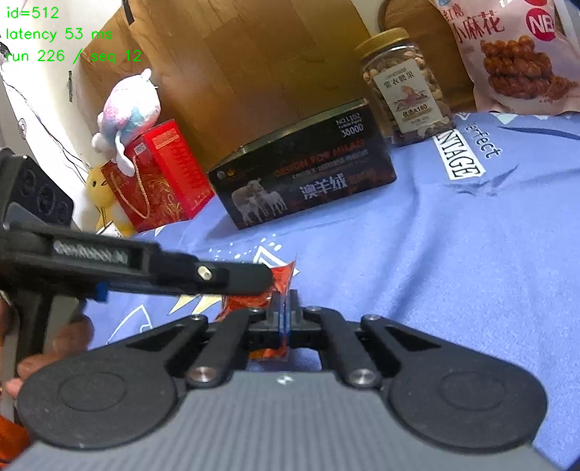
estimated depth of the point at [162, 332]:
74 mm
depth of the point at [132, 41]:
408 mm
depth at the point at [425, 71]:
252 mm
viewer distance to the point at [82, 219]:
677 mm
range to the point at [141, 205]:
515 mm
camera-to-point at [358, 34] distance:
317 mm
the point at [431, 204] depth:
167 mm
